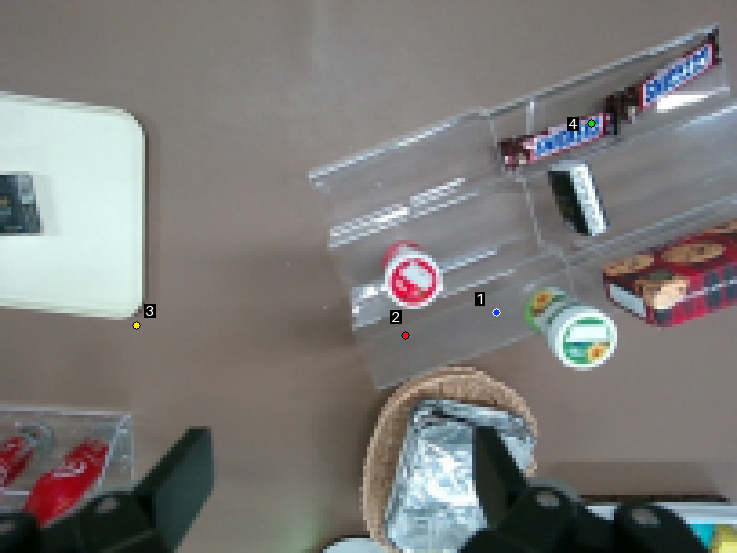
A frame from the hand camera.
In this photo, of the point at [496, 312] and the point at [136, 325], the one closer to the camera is the point at [496, 312].
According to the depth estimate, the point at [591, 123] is 19.2 inches from the camera.
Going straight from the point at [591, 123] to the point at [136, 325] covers 23.7 inches.
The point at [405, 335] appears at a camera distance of 19.4 inches.
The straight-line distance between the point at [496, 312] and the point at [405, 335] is 4.0 inches.
